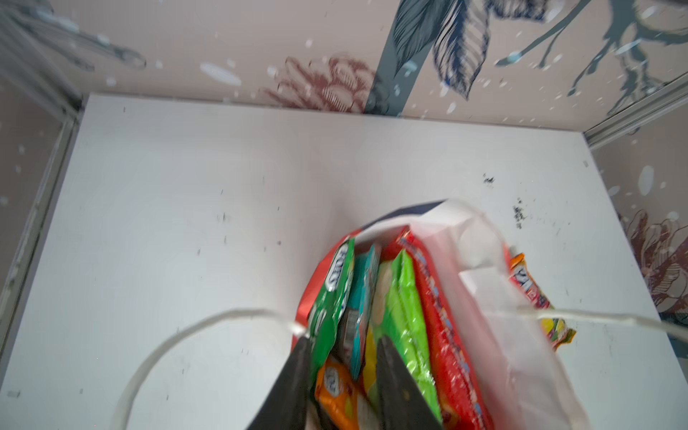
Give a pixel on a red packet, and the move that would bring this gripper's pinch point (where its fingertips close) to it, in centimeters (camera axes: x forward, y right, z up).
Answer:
(443, 320), offset (12.3, 9.1, -4.2)

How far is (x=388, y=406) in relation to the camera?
0.074 meters

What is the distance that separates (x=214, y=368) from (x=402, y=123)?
53.5 centimetres

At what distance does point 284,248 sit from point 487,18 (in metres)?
0.479

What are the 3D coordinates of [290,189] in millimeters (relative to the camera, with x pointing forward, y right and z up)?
(441, -95, 35)

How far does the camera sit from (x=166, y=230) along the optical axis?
0.380 m

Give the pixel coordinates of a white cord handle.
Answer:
(167,346)

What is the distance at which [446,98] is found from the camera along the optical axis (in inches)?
20.78

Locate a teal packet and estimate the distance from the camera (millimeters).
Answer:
(363,294), 275 millimeters

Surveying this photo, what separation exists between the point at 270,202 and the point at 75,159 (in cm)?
31.0

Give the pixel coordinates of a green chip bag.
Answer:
[404,297]

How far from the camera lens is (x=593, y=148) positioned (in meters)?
0.671

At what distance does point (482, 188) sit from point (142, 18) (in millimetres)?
652

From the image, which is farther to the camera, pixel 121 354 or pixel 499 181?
pixel 499 181

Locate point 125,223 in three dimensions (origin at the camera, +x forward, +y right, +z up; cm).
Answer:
(37.3, -33.4, -1.9)

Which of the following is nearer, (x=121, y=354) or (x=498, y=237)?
(x=498, y=237)

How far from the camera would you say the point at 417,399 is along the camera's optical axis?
6.5cm

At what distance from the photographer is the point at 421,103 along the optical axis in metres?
0.535

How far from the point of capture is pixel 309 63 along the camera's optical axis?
0.431 m

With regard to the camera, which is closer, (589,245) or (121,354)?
(121,354)

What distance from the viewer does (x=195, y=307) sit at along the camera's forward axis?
35.6 cm
